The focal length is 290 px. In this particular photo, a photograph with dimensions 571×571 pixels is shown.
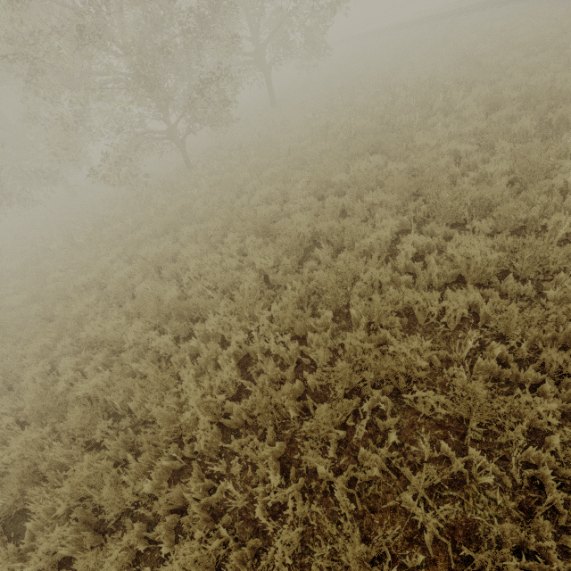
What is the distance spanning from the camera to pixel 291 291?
17.7 ft

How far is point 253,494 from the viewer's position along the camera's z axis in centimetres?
337

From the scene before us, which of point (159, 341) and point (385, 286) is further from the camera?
point (159, 341)

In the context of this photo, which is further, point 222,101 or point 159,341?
point 222,101

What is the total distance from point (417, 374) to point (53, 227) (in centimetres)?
1880

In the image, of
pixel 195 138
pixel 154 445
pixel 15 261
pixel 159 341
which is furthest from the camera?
pixel 195 138

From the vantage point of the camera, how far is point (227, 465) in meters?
3.75

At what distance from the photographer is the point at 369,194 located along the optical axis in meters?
6.91

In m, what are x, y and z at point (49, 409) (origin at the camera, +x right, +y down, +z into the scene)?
(-4.15, 2.19, 5.02)

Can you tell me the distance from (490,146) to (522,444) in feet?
22.7

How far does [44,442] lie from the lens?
4684 mm

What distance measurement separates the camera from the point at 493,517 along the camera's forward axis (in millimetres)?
2582

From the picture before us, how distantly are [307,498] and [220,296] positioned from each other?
4043 mm

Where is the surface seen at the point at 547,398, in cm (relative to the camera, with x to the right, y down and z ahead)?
(281, 121, 306)

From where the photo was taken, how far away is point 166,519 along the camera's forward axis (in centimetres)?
326

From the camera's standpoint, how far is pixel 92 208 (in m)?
14.2

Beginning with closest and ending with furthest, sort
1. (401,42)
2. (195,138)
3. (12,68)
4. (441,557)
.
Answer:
(441,557), (12,68), (195,138), (401,42)

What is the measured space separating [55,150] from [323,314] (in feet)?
41.9

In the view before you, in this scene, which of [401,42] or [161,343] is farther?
[401,42]

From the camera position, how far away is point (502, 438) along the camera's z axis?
2.94m

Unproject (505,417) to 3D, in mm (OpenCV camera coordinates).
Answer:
(2427, 1452, 3150)

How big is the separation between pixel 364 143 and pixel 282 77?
2765cm
